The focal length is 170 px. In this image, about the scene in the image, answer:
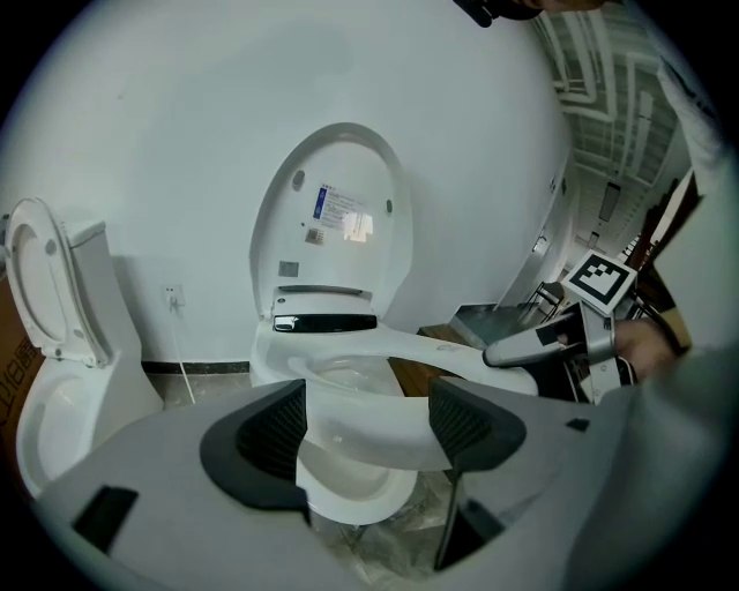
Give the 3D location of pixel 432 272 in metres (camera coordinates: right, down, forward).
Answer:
(0.347, -0.117, 0.888)

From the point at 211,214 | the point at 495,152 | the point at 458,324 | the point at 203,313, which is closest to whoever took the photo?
the point at 211,214

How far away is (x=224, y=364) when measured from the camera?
63.3 centimetres

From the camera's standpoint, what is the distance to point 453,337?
3.872 feet

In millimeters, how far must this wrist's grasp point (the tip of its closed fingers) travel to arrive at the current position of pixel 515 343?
139

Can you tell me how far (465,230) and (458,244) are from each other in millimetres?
82

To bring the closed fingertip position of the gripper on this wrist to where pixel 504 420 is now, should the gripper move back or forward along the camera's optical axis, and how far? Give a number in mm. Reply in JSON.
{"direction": "back", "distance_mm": 70}

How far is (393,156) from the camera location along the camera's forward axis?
0.41 m

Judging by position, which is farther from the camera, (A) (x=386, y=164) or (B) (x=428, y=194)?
(B) (x=428, y=194)

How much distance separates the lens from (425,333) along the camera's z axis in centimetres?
113.8

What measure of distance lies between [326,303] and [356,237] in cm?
21.1

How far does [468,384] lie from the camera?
0.230ft

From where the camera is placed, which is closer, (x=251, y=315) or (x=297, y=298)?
(x=297, y=298)

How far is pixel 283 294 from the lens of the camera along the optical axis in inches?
18.82

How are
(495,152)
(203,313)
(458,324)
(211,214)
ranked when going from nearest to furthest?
(211,214) < (203,313) < (495,152) < (458,324)

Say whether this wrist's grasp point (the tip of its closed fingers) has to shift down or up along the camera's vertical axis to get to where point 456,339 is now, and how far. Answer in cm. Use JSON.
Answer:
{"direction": "down", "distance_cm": 27.6}

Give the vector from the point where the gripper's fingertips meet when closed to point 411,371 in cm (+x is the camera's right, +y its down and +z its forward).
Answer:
(24.7, 38.1, 82.2)

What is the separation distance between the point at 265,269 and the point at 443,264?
2.760 feet

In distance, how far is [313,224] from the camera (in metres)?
0.42

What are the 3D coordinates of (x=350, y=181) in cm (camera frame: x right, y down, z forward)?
(-4.4, -30.4, 42.0)

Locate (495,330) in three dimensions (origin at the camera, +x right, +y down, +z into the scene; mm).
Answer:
(1127, 313, 1310)

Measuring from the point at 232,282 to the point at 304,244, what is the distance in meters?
0.29

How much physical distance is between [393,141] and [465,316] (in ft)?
4.40

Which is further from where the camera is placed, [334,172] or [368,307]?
[368,307]

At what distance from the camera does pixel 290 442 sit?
0.06 metres

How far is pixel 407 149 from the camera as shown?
0.47 m

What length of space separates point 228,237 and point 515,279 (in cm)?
242.0
